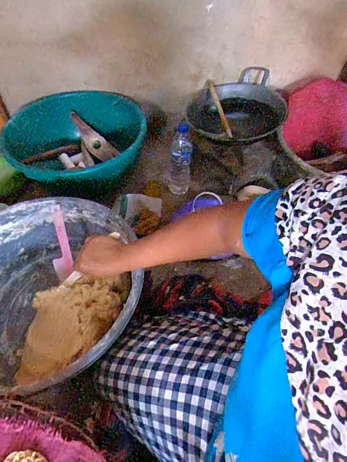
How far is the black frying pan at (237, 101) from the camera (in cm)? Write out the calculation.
Opposite edges: (194, 130), (278, 92)
True size: about 29.3 cm
Size in pixels = sqrt((278 - 194)^2 + (130 - 92)^2) = 92 px
Focal length: about 280 px
Distance = focal length * true size / size in pixels = 280 * 29.3 / 92 = 89.2 cm
